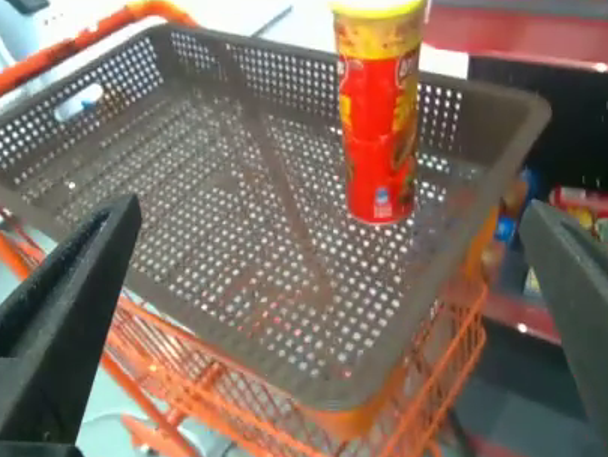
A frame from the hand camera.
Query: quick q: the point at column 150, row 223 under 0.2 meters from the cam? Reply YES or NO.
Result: NO
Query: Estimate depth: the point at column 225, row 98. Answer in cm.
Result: 62.1
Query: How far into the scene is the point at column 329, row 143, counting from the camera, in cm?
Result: 54.7
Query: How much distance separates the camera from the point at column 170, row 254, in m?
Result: 0.465
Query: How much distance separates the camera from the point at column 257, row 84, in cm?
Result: 60.8
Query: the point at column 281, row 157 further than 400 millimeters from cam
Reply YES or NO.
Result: YES
